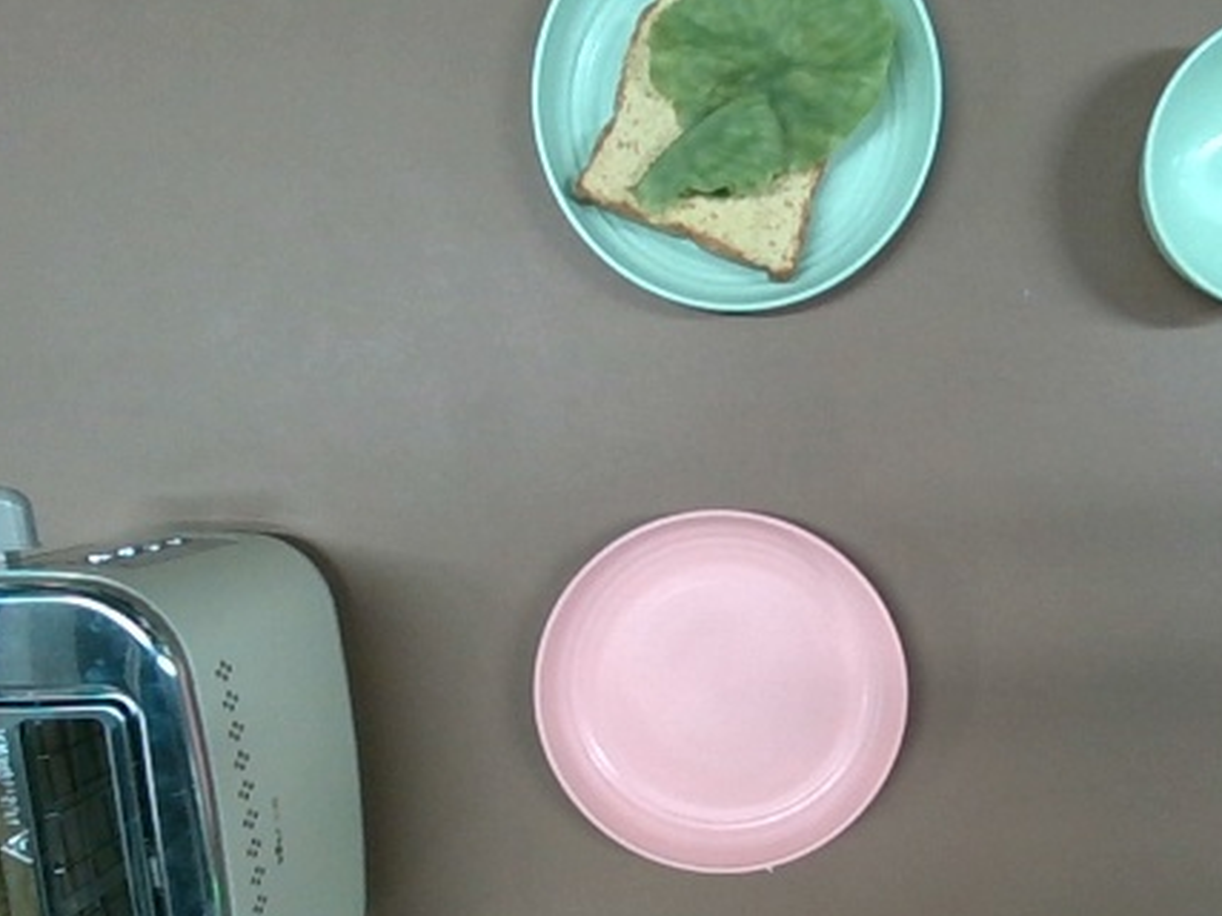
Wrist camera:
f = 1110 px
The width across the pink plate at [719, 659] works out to 0.199 m.
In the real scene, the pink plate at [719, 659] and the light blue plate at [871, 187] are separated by 0.256 m, point to point.
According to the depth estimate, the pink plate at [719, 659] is 0.607 m from the camera.
